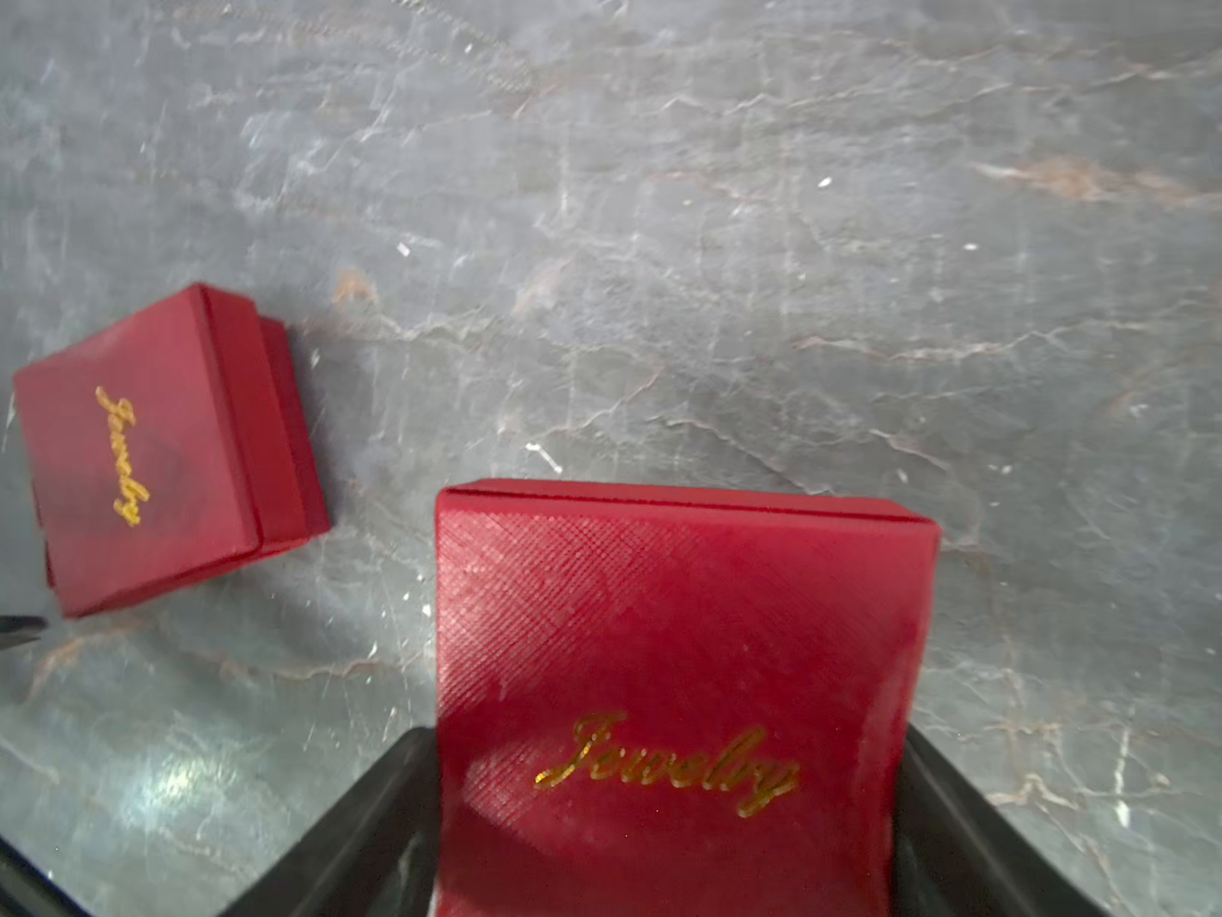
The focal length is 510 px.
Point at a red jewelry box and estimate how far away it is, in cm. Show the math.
Pixel: (683, 641)
Edges: (438, 698), (910, 698)
Apparent span = 910 - 438 = 472 px
Actual span ≈ 7.9 cm
Distance = focal length · actual span / apparent span = 510 · 7.9 / 472 = 8.5 cm
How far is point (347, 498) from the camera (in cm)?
19.4
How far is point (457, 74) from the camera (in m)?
0.19
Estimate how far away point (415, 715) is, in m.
0.19
